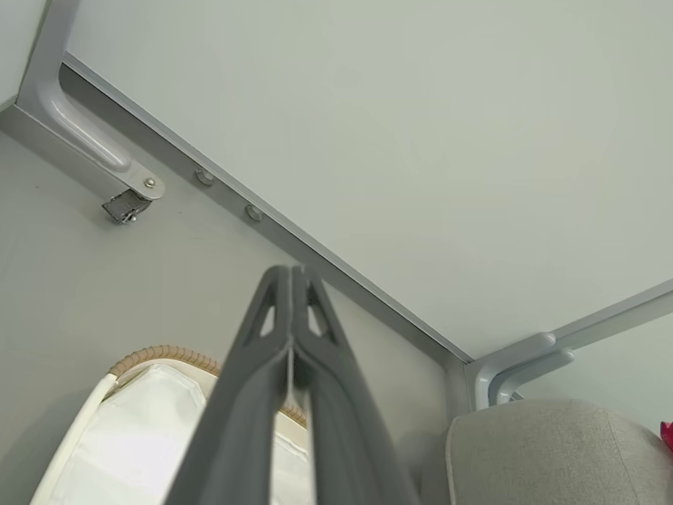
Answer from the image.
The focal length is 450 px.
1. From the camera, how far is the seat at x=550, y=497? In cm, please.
53.9
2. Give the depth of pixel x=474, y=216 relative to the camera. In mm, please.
720
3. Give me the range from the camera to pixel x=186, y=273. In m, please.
0.639
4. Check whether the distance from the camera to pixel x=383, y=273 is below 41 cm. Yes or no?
no
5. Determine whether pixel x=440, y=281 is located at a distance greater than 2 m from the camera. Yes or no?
no
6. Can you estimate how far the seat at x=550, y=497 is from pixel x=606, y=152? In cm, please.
44.9
